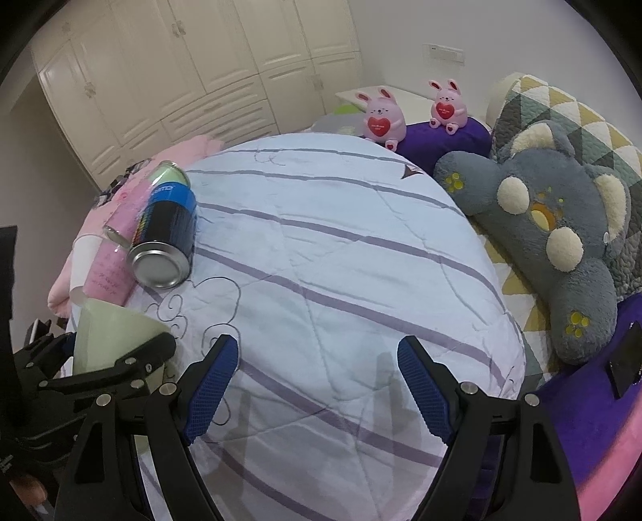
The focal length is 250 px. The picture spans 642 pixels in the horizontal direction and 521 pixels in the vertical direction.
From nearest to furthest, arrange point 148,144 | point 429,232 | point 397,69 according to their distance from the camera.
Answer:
point 429,232 → point 397,69 → point 148,144

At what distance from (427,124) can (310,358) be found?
0.726 metres

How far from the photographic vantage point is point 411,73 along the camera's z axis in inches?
38.92

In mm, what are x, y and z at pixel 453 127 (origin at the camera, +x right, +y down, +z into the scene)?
(375, -404, 512)

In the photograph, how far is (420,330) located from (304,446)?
9.6 centimetres

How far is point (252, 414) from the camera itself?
130 millimetres

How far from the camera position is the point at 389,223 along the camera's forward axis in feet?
0.636

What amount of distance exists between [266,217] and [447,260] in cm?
16.7

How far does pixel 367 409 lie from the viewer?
11.9 centimetres

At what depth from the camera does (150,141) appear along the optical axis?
1343 millimetres

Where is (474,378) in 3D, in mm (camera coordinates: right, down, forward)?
(93, 61, 115)

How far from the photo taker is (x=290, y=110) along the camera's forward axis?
61.09 inches

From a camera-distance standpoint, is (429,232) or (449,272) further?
(429,232)

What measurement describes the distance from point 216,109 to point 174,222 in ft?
5.690

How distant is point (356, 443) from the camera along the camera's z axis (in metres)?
0.109

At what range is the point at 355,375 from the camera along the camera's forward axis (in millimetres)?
132

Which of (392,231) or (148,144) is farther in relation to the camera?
(148,144)
